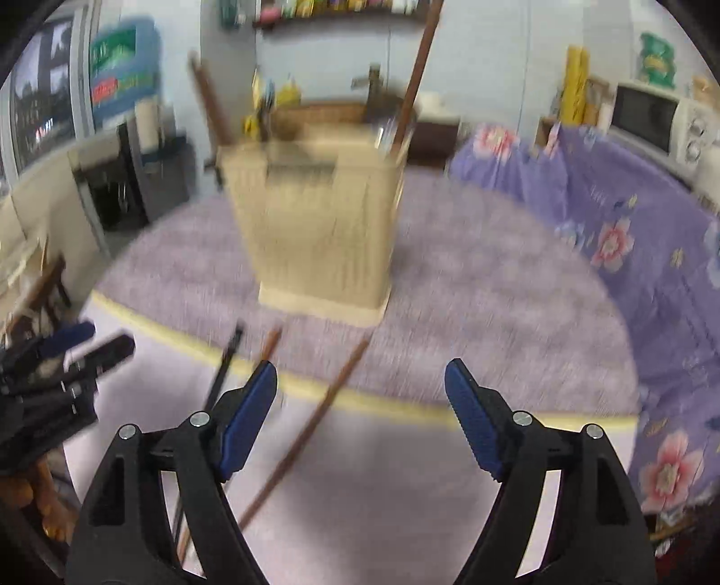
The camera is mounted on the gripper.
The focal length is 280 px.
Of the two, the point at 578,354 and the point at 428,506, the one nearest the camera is the point at 428,506.
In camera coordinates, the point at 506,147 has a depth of 61.8 cm.
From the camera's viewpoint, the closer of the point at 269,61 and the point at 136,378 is the point at 136,378.
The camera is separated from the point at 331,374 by 21.9 cm.
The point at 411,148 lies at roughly 68.0 cm from the camera.
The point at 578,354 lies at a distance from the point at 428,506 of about 21.0 cm.
